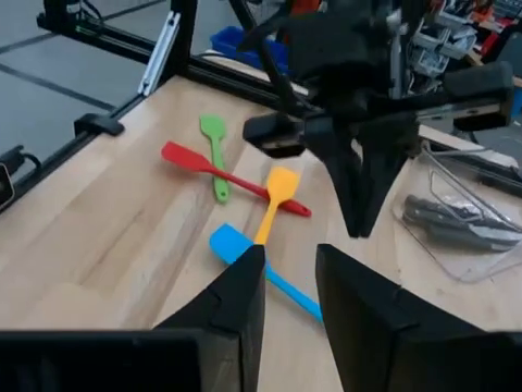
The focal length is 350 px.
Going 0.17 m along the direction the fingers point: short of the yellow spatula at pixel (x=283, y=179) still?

yes

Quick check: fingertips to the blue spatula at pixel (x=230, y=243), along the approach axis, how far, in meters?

0.226

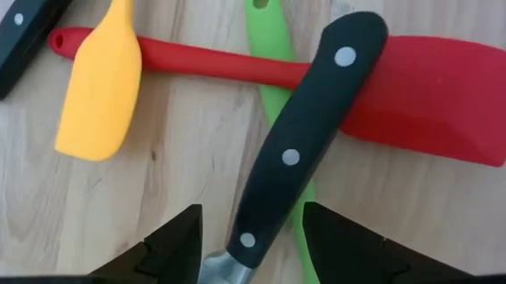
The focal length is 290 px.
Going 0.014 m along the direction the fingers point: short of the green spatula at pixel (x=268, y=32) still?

yes

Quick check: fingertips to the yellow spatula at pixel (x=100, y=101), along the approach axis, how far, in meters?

0.031

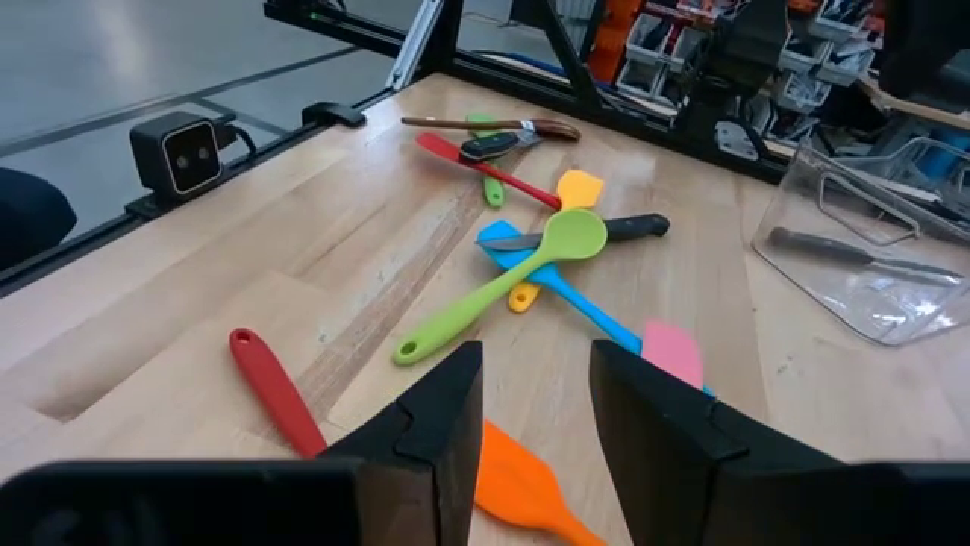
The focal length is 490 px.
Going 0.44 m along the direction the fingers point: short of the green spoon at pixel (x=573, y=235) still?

no

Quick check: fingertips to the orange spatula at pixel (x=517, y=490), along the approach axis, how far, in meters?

0.083

